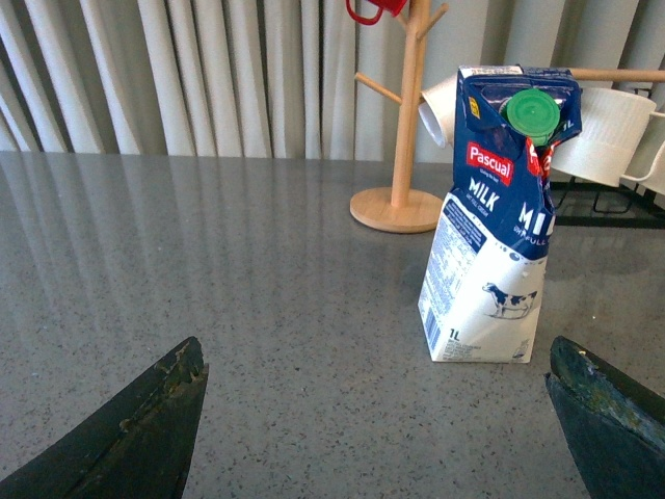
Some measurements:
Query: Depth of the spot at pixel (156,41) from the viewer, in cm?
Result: 64.8
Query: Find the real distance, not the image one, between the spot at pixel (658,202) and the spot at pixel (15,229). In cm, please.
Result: 81.3
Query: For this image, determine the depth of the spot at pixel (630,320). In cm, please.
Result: 36.0
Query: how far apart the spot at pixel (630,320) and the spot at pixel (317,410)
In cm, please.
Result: 29.0
